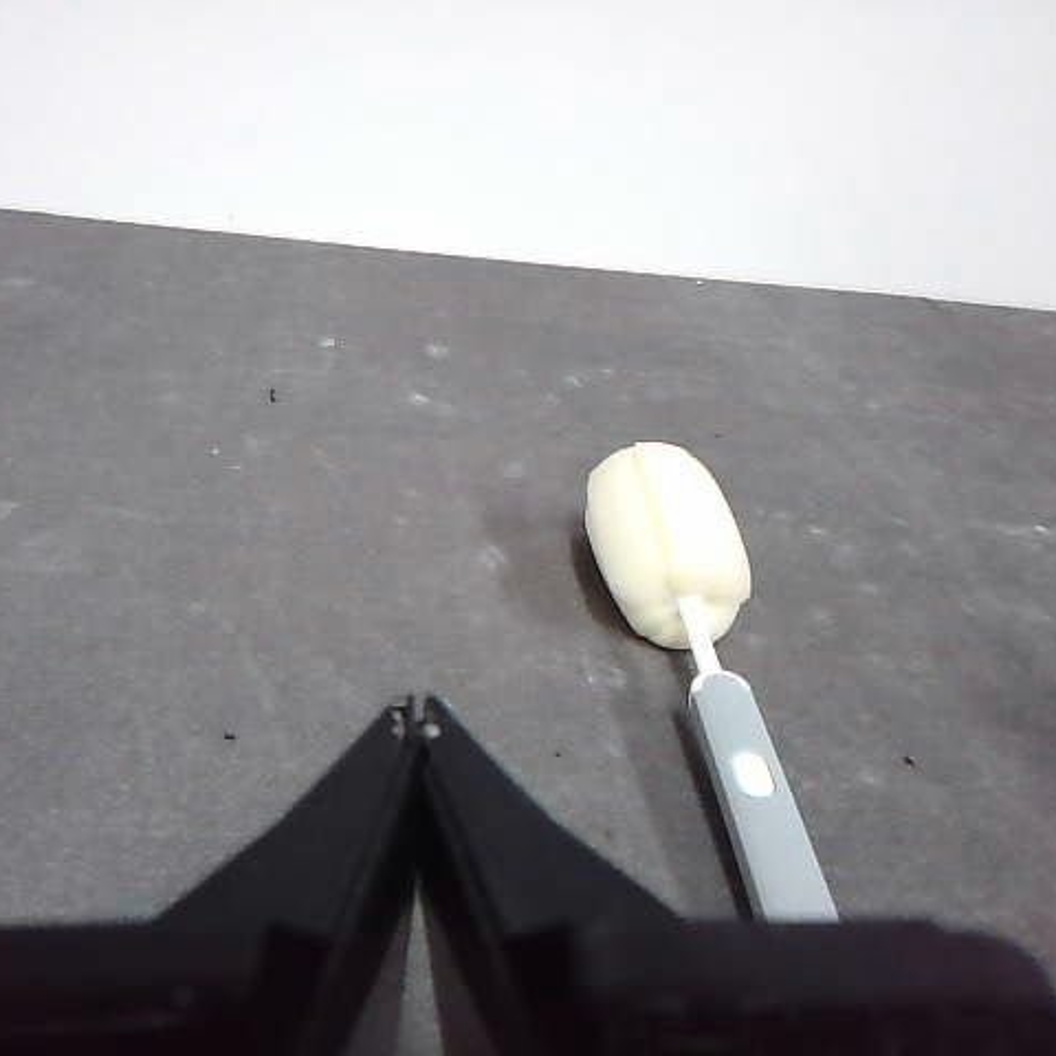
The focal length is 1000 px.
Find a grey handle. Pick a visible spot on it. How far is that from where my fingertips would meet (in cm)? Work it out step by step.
Where the fingertips would meet: pixel (414, 731), depth ≈ 13.3 cm
Grey handle: pixel (782, 874), depth ≈ 25.4 cm
Forward = object depth - fingertip depth = 25.4 - 13.3 = 12.1 cm
Right of the fingertips ≈ 9.3 cm
Down from the fingertips ≈ 6.1 cm
Straight-line distance = √(forward² + right² + down²) = √(12.1² + 9.3² + 6.1²) = 16.4 cm
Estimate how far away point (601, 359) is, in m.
0.60
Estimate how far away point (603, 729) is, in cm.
31.8
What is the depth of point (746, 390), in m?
0.58
